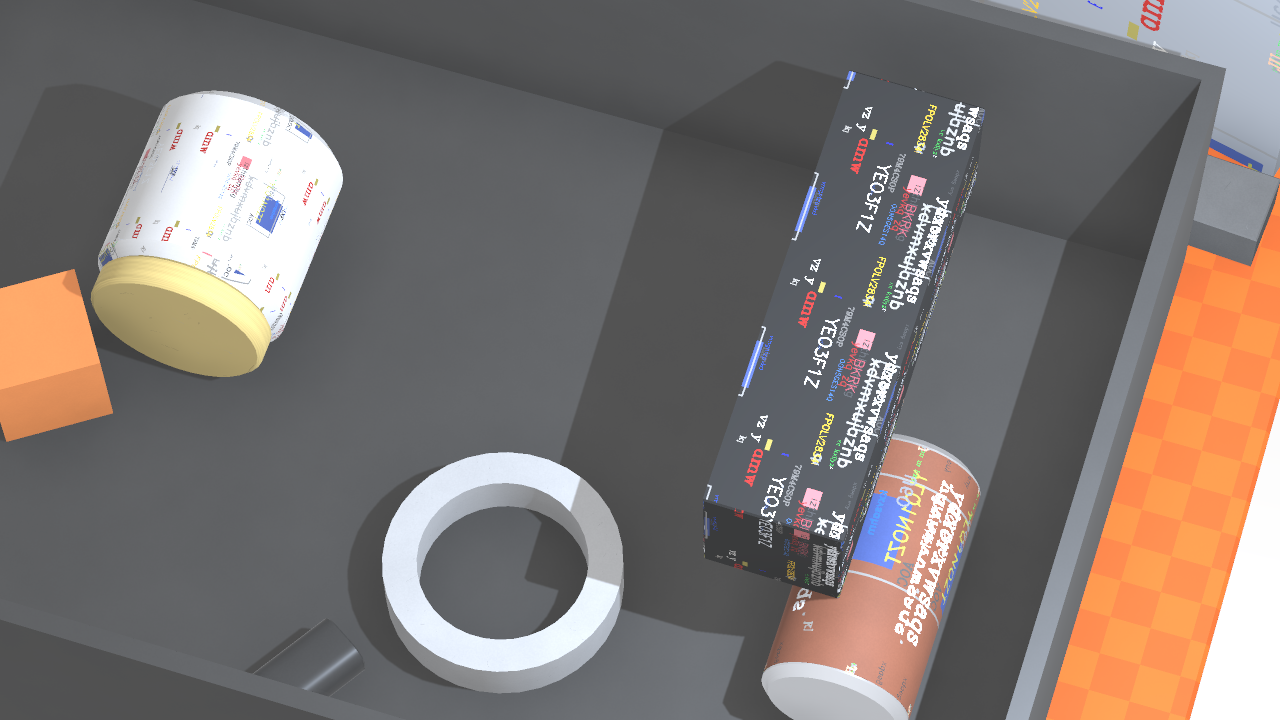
Query: For this image, is the can at (879, 597) less than 12 feet away from the camera? Return a boolean.
Result: True
Query: distance from camera to the box at (842, 334)? I need it in feet. Digits only.
Result: 5.9
Query: distance from camera to the spot at (448, 719)? I need it in feet. Digits only.
Result: 6.2
Query: Tell me how far into the scene the spot at (366, 108) sits, measured from the camera. I need it in feet. Digits only.
Result: 6.7
Query: Can you tell how far the block at (1232, 210) is from the camera? I need it in feet. Digits only.
Result: 6.5
